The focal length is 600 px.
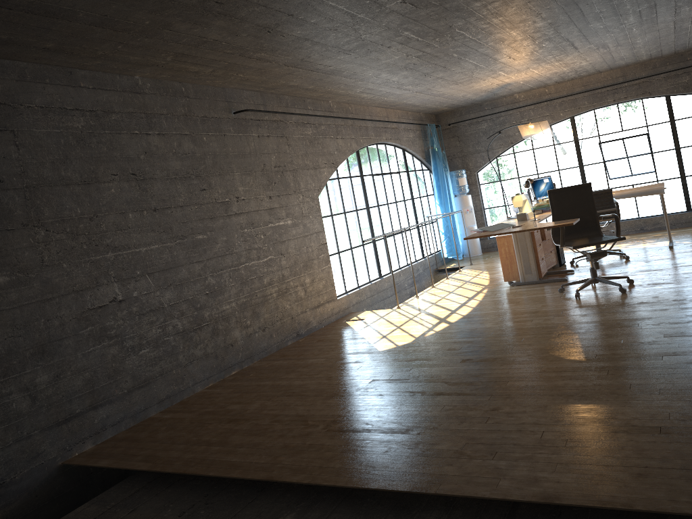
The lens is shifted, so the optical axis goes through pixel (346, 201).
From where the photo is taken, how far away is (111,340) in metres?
4.07

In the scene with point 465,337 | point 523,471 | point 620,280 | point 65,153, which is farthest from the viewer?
point 620,280

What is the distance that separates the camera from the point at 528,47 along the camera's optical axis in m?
6.31

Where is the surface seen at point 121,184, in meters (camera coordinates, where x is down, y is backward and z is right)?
(-0.12, -4.36, -1.64)

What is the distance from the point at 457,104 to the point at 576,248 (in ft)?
15.6

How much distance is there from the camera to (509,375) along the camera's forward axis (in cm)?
371

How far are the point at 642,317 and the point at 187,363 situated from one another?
3.46 meters

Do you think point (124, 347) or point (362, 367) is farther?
point (362, 367)

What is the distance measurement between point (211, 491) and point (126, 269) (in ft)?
5.98

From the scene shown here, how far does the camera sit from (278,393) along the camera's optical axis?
13.9 ft

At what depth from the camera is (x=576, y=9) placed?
5116 millimetres

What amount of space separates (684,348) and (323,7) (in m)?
3.08

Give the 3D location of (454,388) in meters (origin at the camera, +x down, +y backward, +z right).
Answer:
(1.15, -3.65, 0.66)

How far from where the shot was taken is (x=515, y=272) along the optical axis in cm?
668

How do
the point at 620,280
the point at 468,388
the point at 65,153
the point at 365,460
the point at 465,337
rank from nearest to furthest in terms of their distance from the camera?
1. the point at 365,460
2. the point at 468,388
3. the point at 65,153
4. the point at 465,337
5. the point at 620,280

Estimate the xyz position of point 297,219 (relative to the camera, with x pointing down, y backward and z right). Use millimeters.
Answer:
(193, -6258, -507)

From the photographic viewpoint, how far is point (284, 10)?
3791 millimetres

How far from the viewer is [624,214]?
64.8 feet

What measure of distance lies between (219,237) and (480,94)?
17.5 ft

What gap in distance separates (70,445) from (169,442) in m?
0.64

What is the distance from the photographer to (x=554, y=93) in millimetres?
9509

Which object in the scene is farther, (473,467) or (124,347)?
(124,347)

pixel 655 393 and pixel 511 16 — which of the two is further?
pixel 511 16
